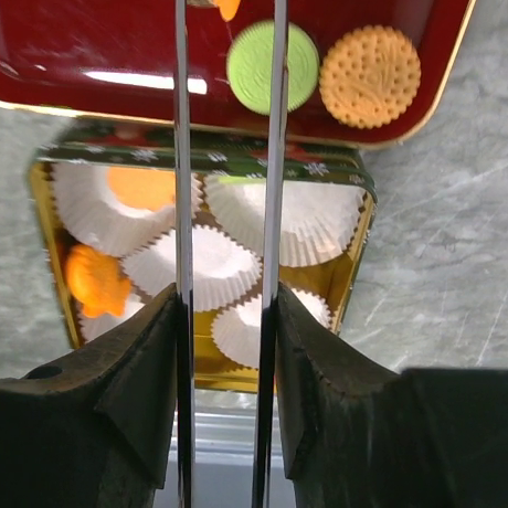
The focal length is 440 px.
Q: Counting objects from the left edge of the photo, would the tan cookie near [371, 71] be counted before the green round?
A: No
Q: Which side of the tan cookie would you tap to send it toward the middle of the picture, right or left?
A: Right
